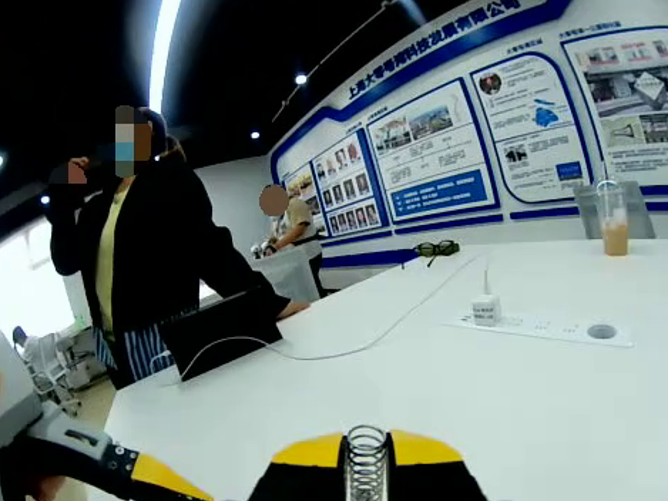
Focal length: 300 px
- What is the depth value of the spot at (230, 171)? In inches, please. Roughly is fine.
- 184 in
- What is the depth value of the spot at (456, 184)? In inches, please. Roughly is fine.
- 89 in
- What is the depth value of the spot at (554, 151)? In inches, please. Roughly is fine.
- 59 in
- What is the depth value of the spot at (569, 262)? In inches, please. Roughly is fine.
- 21 in
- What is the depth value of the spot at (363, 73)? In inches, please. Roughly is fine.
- 106 in
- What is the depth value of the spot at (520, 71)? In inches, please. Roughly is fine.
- 59 in
